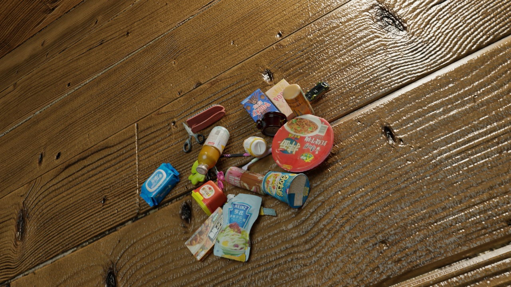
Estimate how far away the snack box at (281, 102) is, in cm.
124.9
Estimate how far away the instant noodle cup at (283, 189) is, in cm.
104.1
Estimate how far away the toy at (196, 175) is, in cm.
126.2
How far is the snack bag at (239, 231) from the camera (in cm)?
105.4
